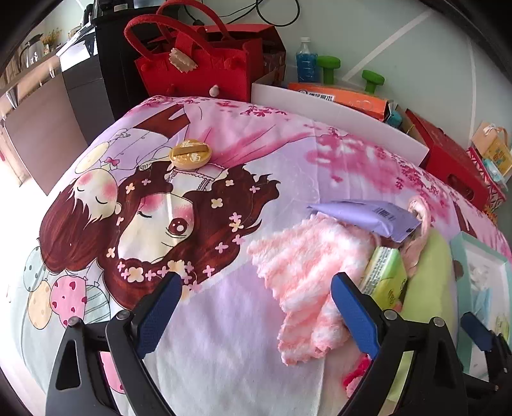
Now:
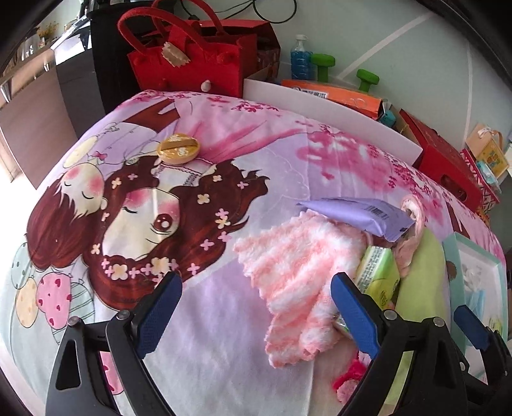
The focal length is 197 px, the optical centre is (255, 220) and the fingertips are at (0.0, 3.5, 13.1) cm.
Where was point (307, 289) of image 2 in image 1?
[318, 289]
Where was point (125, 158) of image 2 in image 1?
[138, 164]
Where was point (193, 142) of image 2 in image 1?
[204, 148]
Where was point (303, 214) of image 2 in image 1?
[313, 216]
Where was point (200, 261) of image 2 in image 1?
[215, 263]
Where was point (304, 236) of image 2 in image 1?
[315, 238]
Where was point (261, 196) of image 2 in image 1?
[273, 199]
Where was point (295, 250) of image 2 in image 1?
[307, 252]
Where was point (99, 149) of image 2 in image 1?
[111, 155]
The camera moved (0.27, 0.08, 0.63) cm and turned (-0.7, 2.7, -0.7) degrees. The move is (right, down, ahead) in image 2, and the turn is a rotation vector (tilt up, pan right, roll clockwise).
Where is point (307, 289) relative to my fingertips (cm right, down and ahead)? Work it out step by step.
Same point in image 1: (318, 289)
Lens distortion: small
Corrected for the turn = (318, 289) rotated by (0.7, -2.7, 0.7) degrees = (307, 286)
Shift in y = 286 - 289 = -3 px, too small to triangulate
Depth by eye ~ 11.9 cm
Right of the camera ~ 3.4 cm
Down from the camera ~ 4.5 cm
Offset = (right, down, depth) - fingertips = (3.4, 4.5, 11.9) - (0.0, 3.5, 13.1) = (3.4, 1.0, -1.2) cm
Between the fingers? maybe
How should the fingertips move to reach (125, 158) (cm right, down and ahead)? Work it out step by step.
Same point in image 1: (138, 164)
Lens distortion: too large to triangulate
Depth by eye ~ 19.4 cm
Right of the camera ~ -15.8 cm
Down from the camera ~ -7.5 cm
Offset = (right, down, depth) - fingertips = (-15.8, -7.5, 19.4) - (0.0, 3.5, 13.1) = (-15.8, -11.0, 6.3) cm
Between the fingers? no
